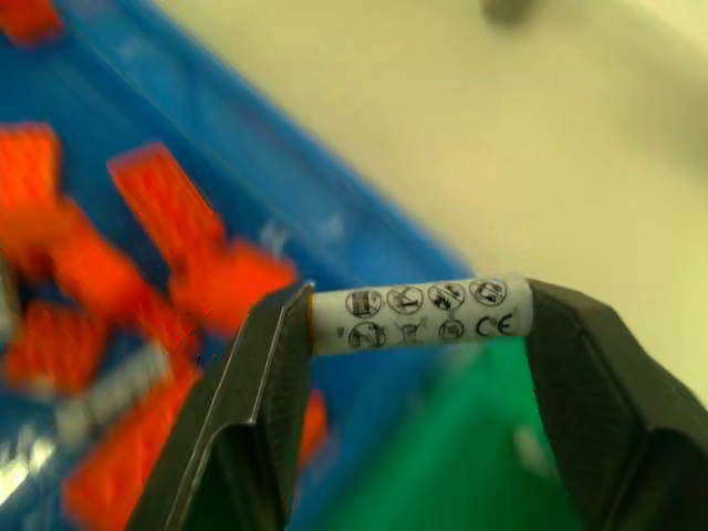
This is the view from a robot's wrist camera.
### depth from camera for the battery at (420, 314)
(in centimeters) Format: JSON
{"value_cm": 8.9}

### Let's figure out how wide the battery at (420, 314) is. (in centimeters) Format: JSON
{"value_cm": 1.3}

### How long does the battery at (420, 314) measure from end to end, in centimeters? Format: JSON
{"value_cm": 4.4}

